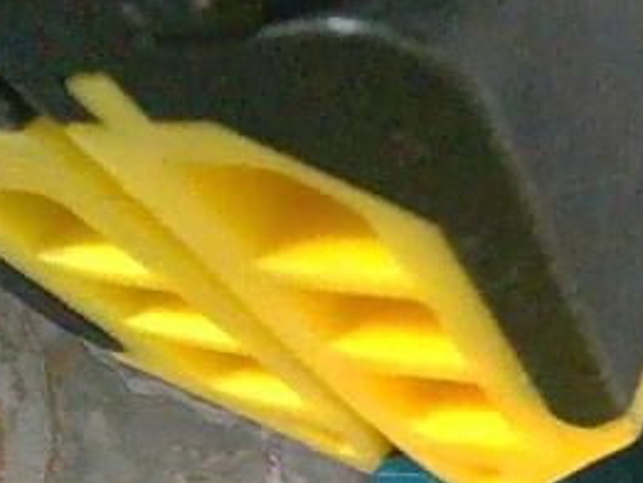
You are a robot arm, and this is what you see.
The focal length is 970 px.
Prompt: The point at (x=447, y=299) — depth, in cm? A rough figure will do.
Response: 5

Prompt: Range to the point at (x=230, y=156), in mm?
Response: 47

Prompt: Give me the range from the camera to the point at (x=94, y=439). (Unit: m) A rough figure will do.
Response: 0.14

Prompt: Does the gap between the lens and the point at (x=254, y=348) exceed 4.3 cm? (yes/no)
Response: yes

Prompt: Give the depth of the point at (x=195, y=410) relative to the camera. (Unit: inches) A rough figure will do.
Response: 6

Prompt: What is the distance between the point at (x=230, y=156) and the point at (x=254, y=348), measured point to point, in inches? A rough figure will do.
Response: 1

